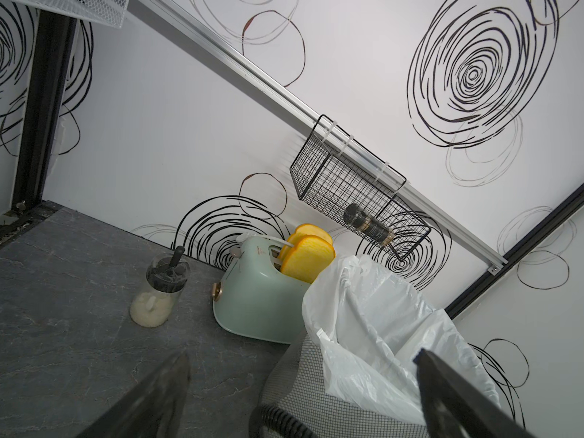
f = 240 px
How far the fingers are from the mint-green toaster?
375 millimeters
How far the fingers are from the bottle seen at (355, 218)?
381 millimeters
